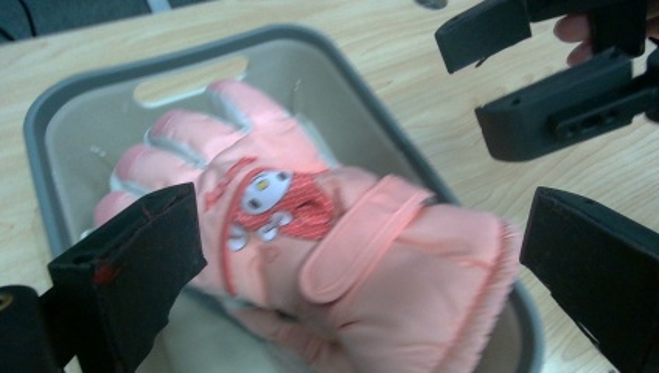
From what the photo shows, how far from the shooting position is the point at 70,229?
0.17 metres

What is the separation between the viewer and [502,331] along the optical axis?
0.18 m

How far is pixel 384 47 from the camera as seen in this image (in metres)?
0.39

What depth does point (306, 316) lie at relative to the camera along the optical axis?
14.0 centimetres

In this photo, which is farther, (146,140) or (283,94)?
(283,94)

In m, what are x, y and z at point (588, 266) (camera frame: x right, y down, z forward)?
(0.056, 0.017, 0.072)

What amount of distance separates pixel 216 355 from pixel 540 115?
0.22m

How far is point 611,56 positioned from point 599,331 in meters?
0.08

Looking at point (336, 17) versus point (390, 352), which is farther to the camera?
point (336, 17)

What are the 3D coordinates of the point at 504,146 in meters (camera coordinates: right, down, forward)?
(0.059, -0.014, 0.114)

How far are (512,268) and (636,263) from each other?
70 mm

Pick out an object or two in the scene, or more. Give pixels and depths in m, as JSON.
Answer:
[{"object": "bin", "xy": [100, 86], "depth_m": 0.214}, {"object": "glove", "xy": [342, 233], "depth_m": 0.139}]

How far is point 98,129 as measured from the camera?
22.9 centimetres

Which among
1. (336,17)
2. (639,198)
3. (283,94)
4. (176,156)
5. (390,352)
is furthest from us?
(336,17)

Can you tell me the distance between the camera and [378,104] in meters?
0.22

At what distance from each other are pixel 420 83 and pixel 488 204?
0.491 feet

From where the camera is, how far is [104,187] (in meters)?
0.24

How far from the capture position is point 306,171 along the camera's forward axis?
16.6 centimetres
